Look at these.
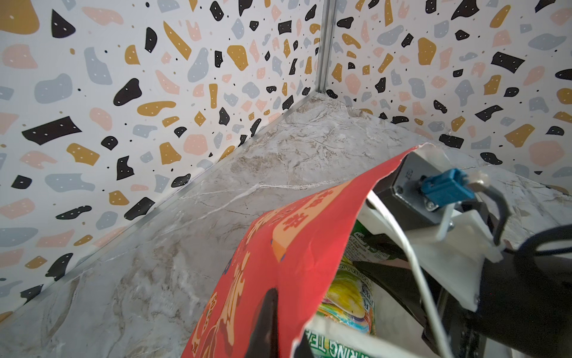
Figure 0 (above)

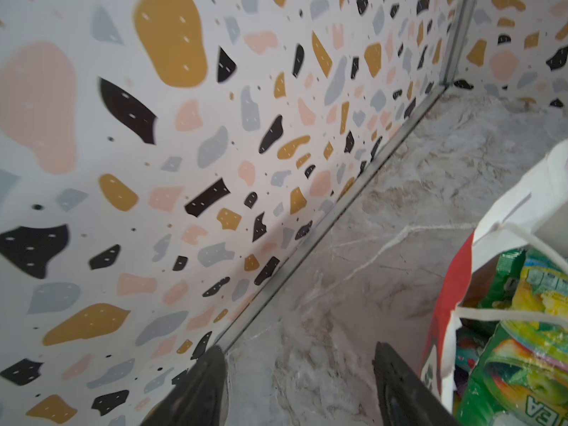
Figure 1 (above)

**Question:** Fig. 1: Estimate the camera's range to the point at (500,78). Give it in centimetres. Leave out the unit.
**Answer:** 55.7

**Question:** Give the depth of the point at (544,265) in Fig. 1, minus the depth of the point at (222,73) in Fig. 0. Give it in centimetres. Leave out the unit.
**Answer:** -26.7

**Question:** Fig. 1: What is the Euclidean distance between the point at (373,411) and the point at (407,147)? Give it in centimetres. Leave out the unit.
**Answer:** 46.0

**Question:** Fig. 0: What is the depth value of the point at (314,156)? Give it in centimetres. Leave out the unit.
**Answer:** 51.2

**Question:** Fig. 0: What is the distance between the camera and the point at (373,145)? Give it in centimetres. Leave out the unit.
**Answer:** 53.4

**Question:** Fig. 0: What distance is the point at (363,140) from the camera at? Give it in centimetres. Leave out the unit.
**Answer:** 54.3

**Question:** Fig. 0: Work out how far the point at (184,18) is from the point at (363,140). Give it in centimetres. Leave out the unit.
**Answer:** 45.9

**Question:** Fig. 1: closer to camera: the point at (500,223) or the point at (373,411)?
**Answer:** point at (500,223)

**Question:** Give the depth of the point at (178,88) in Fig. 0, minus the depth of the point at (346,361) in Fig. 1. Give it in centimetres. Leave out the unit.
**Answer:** 6.6

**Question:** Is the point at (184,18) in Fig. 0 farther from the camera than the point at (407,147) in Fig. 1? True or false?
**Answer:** False.

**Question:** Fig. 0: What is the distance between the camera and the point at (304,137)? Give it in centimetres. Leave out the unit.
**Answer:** 55.6

